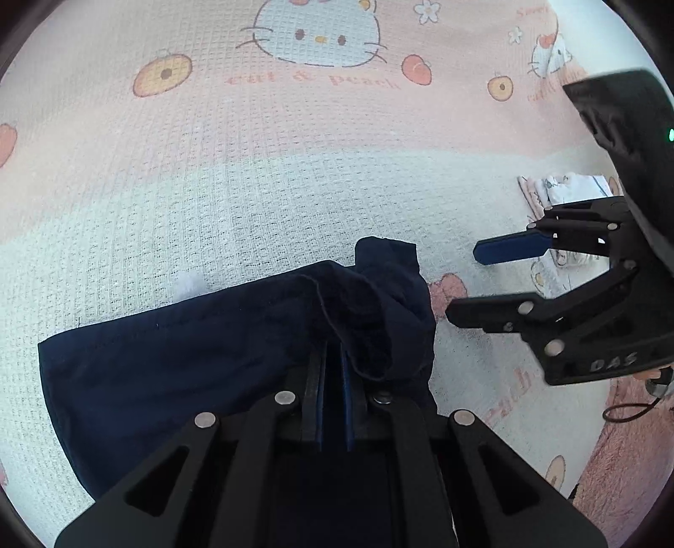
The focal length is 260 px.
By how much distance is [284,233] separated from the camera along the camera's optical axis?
139 mm

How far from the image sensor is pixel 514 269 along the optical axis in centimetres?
18.0

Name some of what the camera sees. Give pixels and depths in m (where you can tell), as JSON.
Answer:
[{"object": "dark navy garment", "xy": [177, 370], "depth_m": 0.101}, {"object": "pink fuzzy sleeve", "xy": [632, 463]}]

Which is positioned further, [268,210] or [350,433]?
[268,210]

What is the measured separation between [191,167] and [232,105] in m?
0.083

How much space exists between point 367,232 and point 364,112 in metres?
0.143

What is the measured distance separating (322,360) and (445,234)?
0.128 metres

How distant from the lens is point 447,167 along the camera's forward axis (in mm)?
208

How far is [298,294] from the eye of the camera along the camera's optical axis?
0.118 m

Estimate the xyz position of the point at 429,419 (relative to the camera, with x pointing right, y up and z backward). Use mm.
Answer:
(31, -44, -71)

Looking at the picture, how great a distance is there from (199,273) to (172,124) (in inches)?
5.52

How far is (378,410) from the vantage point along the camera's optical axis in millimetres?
73

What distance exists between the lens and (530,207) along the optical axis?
231mm

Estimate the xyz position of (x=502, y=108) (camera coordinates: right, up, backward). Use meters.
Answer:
(0.313, 0.316, -0.320)

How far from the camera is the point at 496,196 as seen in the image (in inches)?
8.47

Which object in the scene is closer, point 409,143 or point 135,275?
point 135,275

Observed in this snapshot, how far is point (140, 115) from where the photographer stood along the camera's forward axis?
148mm

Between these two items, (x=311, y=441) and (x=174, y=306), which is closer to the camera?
(x=311, y=441)
